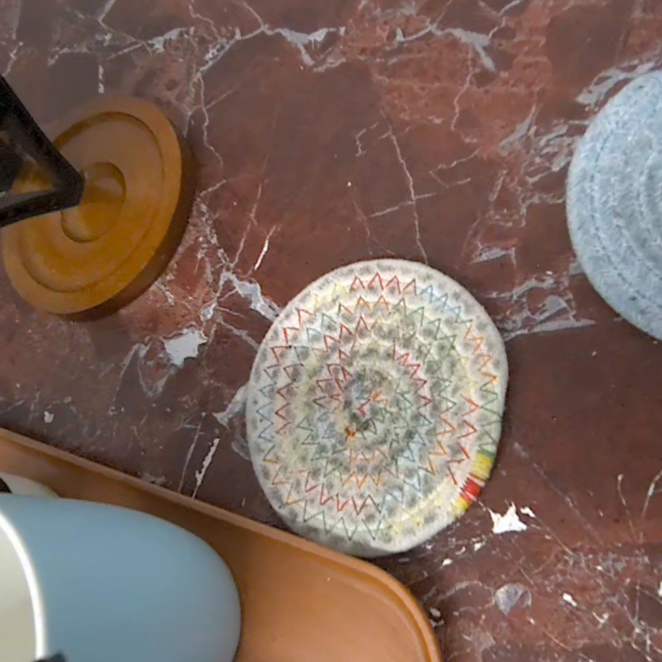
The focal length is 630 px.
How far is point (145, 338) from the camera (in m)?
0.293
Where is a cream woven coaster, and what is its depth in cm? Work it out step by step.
Pixel: (378, 406)
Endpoints: (254, 361), (496, 449)
Apparent size = sqrt((496 - 254)^2 + (449 - 361)^2) = 258 px
Physical size ≈ 10.3 cm
Depth = focal length * physical size / apparent size = 630 * 10.3 / 258 = 25.2 cm
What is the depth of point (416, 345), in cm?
24.0
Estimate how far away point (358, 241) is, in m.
0.267
